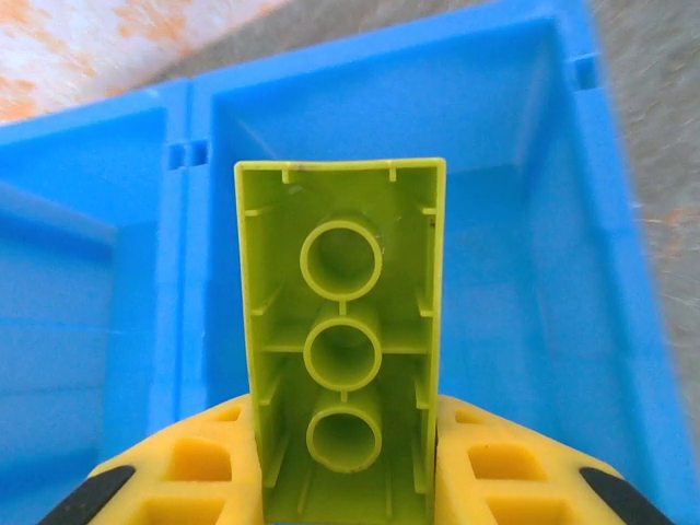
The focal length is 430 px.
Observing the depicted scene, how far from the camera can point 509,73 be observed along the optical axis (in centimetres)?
16.8

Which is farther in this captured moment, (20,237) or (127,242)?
(127,242)

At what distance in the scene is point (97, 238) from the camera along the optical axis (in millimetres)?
292

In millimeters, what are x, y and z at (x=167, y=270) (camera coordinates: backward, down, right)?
(-161, 4, -70)

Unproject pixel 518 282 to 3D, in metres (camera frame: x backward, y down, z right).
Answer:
(-0.229, 0.013, 0.088)

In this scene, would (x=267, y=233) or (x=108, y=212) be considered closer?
(x=267, y=233)

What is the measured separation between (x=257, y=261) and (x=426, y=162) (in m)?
0.032

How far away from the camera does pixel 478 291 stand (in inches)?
9.22

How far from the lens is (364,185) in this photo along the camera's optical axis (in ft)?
0.243

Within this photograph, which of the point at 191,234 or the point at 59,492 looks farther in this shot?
the point at 59,492

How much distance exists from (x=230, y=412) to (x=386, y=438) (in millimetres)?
31

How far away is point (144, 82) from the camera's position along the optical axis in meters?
0.347

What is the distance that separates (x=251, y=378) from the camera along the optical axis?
0.073 metres

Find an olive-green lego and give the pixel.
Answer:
(341, 328)

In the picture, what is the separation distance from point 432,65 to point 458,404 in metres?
0.131

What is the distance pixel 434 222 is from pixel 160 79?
1.152 ft

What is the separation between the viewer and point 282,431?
0.075m

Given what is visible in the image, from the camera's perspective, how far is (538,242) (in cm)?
21.1
